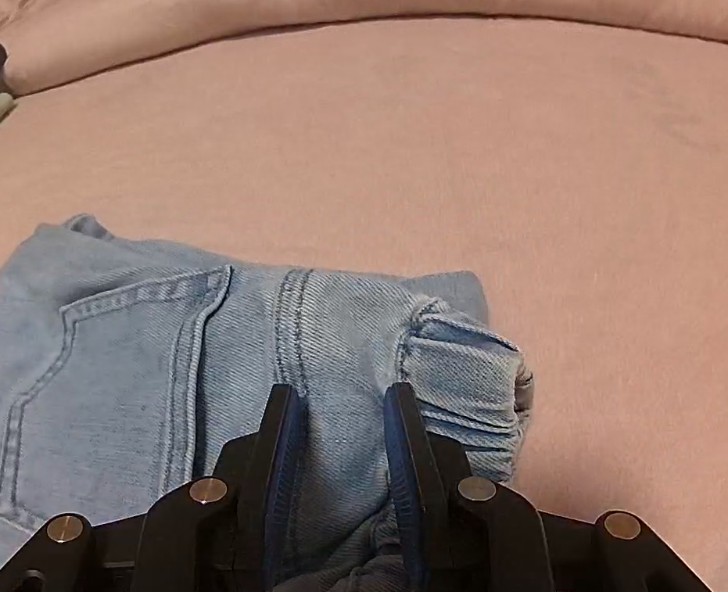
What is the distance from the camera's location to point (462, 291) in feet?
0.573

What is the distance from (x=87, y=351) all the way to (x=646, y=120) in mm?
314

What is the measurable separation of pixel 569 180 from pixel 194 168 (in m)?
0.213

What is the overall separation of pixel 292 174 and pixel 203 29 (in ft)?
0.857

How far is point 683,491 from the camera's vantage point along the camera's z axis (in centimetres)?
11.8

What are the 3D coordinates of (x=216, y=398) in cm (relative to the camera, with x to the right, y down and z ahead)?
(-4.7, 3.3, 14.8)

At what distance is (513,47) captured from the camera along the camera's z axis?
0.316 m

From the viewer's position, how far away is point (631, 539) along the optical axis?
6.6 cm

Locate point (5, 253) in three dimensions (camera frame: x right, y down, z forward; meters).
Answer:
(-0.245, -0.025, 0.267)

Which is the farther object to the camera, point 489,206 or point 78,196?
point 78,196

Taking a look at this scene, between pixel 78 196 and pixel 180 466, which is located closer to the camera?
pixel 180 466

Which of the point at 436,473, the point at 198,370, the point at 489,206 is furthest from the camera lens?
the point at 489,206

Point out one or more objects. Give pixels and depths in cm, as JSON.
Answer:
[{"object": "soft pink cloth bed", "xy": [582, 178], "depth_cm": 21.4}]

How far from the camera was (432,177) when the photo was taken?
231 millimetres

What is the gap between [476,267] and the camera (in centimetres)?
18.8

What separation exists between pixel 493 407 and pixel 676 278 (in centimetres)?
10.6

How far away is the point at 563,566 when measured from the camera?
69 mm

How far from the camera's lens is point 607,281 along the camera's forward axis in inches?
6.84
